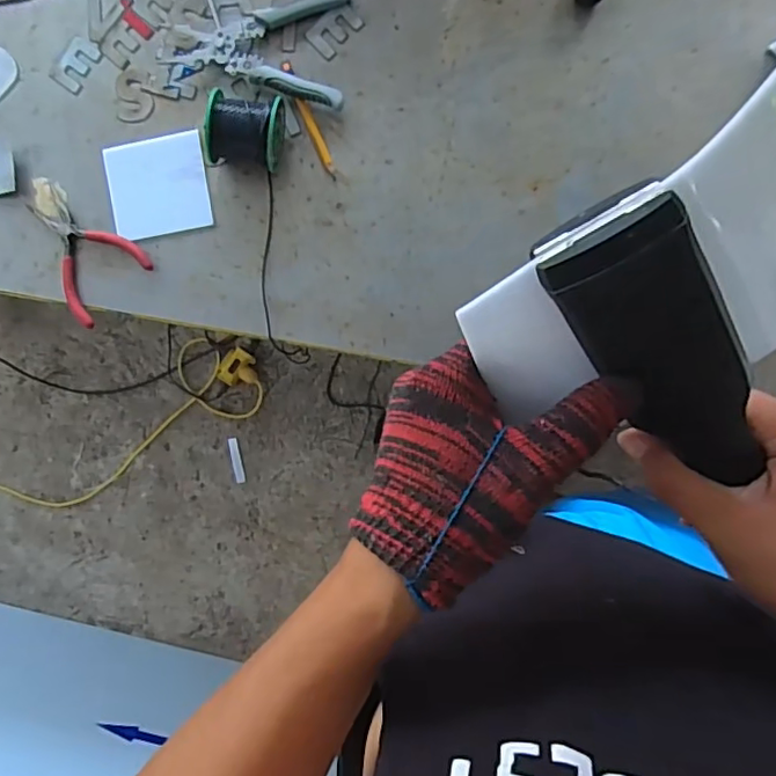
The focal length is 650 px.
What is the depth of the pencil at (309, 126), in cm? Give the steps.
Opposite edges: (282, 63), (335, 177)
Actual size across the line of sight ≈ 13.0 cm
Apparent size = √((335 - 282)² + (177 - 63)²) = 126 px
Distance from the camera = focal length × actual size / apparent size = 650 × 13.0 / 126 = 67.1 cm
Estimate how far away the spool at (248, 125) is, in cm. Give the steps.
Opposite edges: (201, 131), (284, 131)
Actual size across the line of sight ≈ 8.4 cm
Apparent size = 284 - 201 = 83 px
Distance from the camera = focal length × actual size / apparent size = 650 × 8.4 / 83 = 65.8 cm
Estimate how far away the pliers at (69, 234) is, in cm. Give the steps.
Opposite edges: (34, 178), (90, 328)
Actual size across the line of sight ≈ 17.2 cm
Apparent size = √((90 - 34)² + (328 - 178)²) = 160 px
Distance from the camera = focal length × actual size / apparent size = 650 × 17.2 / 160 = 69.9 cm
